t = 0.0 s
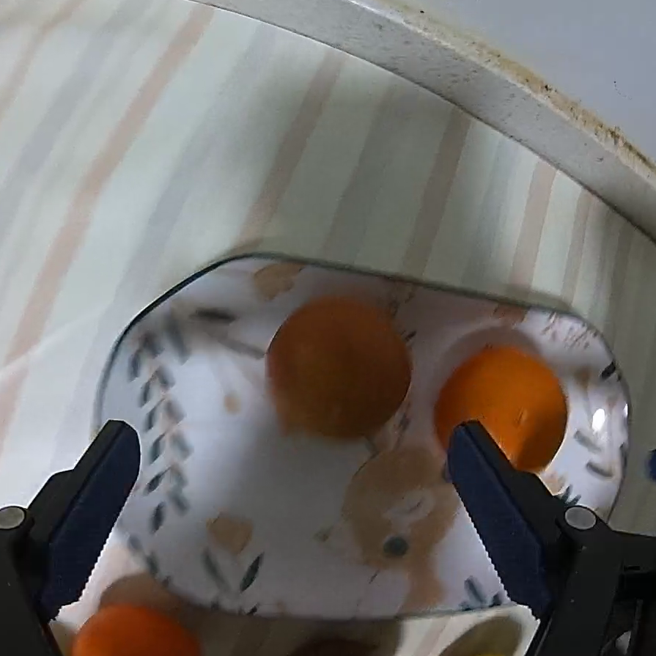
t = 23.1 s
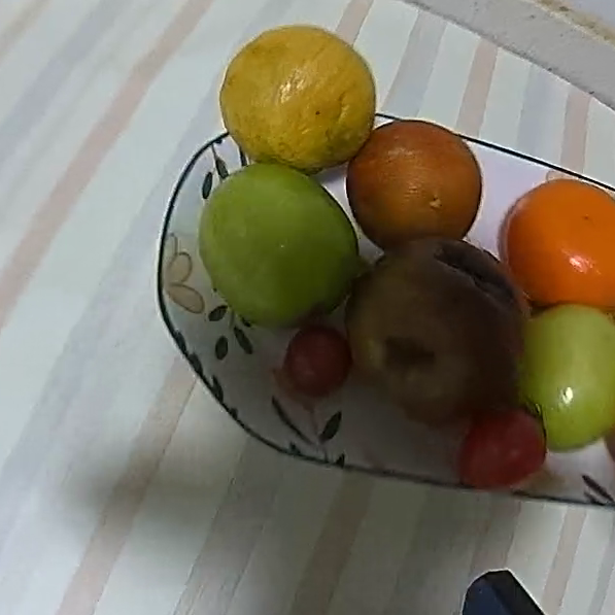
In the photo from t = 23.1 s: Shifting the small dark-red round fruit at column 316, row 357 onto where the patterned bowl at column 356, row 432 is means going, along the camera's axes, 1.6 centimetres to the right, 2.7 centimetres down and 0.6 centimetres forward.
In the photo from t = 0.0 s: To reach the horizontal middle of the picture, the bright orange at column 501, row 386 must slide left.
